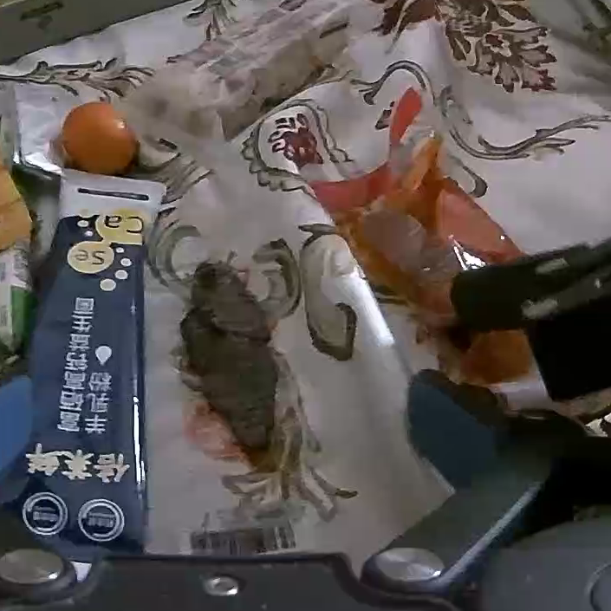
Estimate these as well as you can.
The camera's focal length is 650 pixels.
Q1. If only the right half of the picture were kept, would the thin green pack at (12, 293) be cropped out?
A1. yes

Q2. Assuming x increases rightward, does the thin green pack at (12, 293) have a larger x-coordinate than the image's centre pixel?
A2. no

